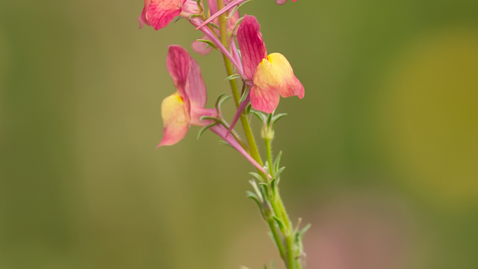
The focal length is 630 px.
- the pink flower near (190, 103) longest visible dimension: 1.9 cm
- breadth of the pink flower near (190, 103): 0.6 cm
- d(the pink flower near (190, 103), the yellow petal near (174, 120)): 0.3 cm
